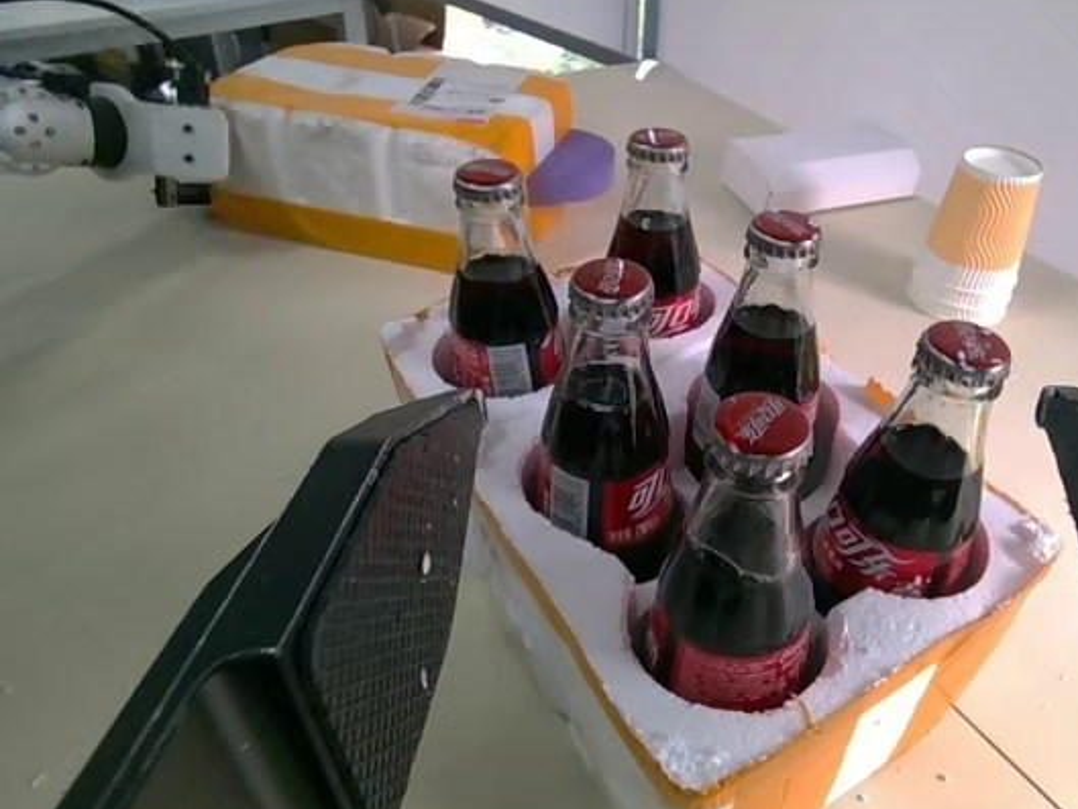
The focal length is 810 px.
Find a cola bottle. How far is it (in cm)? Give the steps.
Pixel: (899, 524)
Edges: (882, 589), (935, 325)
Size in pixels = √((935 − 882)² + (589 − 325)²) = 269 px
Actual size ≈ 9.1 cm
Depth = focal length × actual size / size in pixels = 810 × 9.1 / 269 = 27.4 cm
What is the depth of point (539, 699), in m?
0.327
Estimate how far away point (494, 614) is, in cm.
35.8
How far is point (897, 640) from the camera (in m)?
0.250
